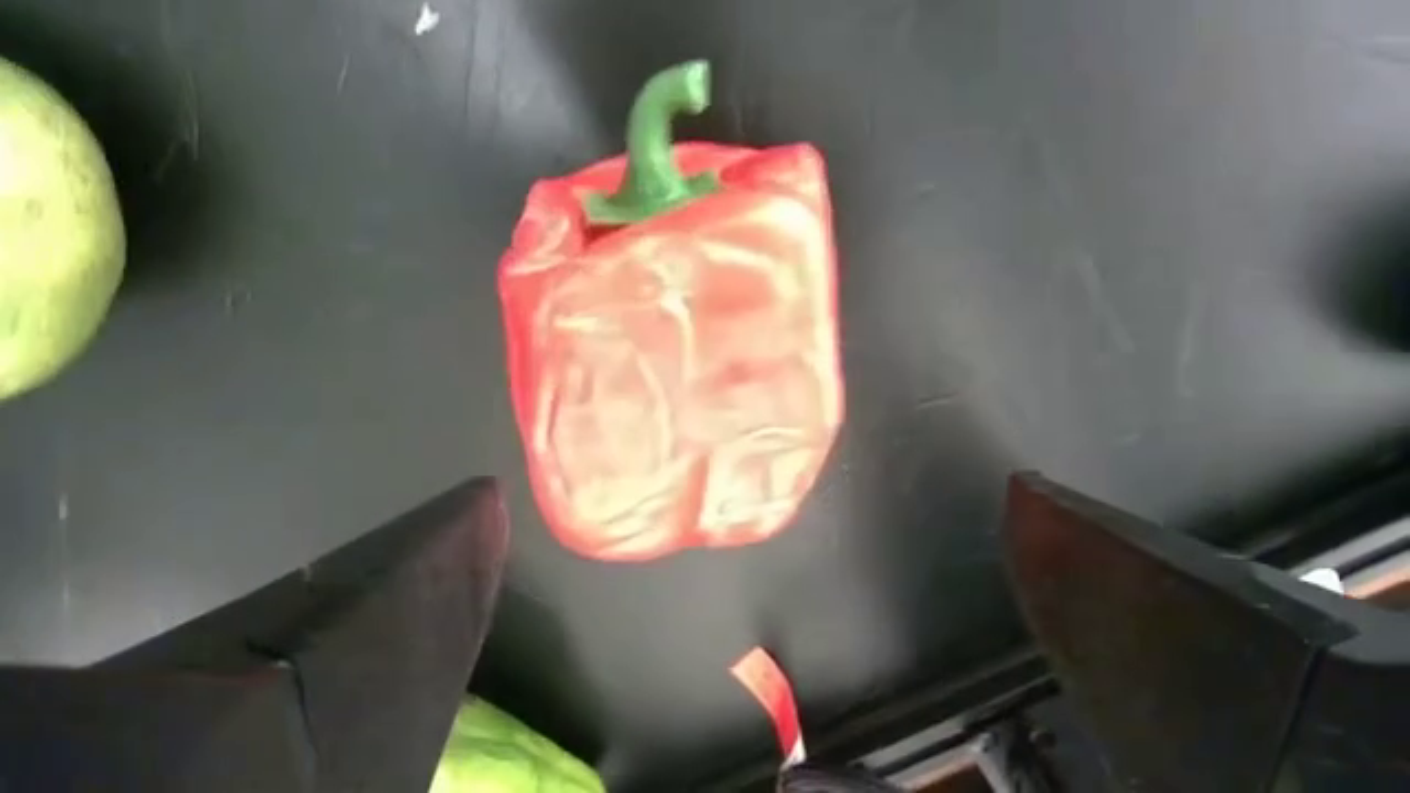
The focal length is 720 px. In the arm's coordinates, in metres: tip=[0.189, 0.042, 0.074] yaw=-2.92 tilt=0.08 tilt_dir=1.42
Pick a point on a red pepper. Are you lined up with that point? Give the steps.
Red pepper: at (673, 353)
Where the gripper would land: (764, 454)
Gap right in the picture: about -0.015 m
Gap up in the picture: about 0.019 m
Picture right, in the arm's axes = (cos(yaw), sin(yaw)) = (cos(-2.92), sin(-2.92)) = (-0.976, -0.220)
Picture up, in the arm's axes = (-sin(yaw), cos(yaw)) = (0.220, -0.976)
Move = gap right * picture right + gap up * picture up = -0.015 * (-0.976, -0.220) + 0.019 * (0.220, -0.976) = (0.019, -0.015) m
New position = tip + move = (0.189, 0.042) + (0.019, -0.015) = (0.208, 0.027) m
Length of the move = sqrt(0.019^2 + (-0.015)^2) = 0.024 m
Lined up (within 0.02 m)? 0.024 >= 0.02, so no
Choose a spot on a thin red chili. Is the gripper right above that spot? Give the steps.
Thin red chili: at (767, 701)
Where the gripper would land: (764, 454)
Gap right in the picture: about 0.009 m
Gap up in the picture: about -0.127 m
Picture right, in the arm's axes = (cos(yaw), sin(yaw)) = (cos(-2.92), sin(-2.92)) = (-0.976, -0.220)
Picture up, in the arm's axes = (-sin(yaw), cos(yaw)) = (0.220, -0.976)
Move = gap right * picture right + gap up * picture up = 0.009 * (-0.976, -0.220) + (-0.127) * (0.220, -0.976) = (-0.037, 0.122) m
New position = tip + move = (0.189, 0.042) + (-0.037, 0.122) = (0.152, 0.164) m
Length of the move = sqrt((-0.037)^2 + 0.122^2) = 0.127 m
Lined up (within 0.02 m)? 0.127 >= 0.02, so no
